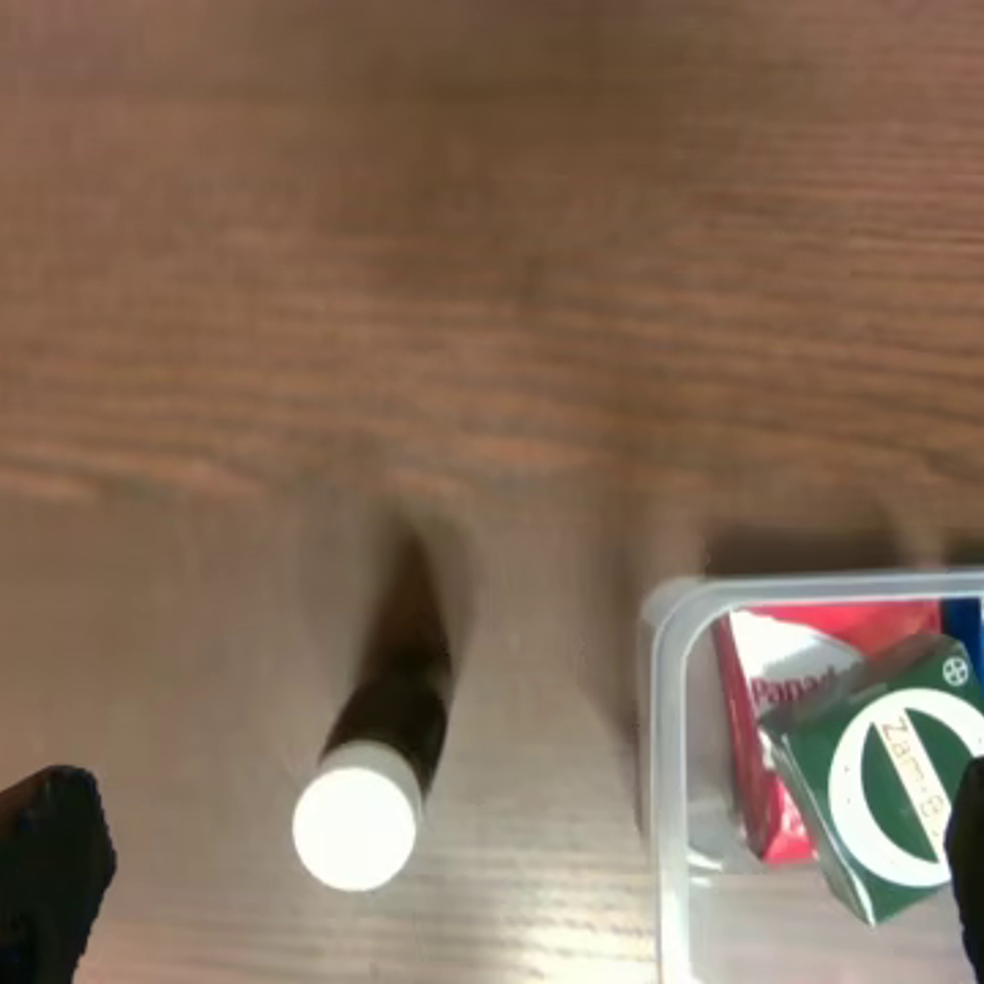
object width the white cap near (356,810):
2.9 cm
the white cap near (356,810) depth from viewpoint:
21.0 cm
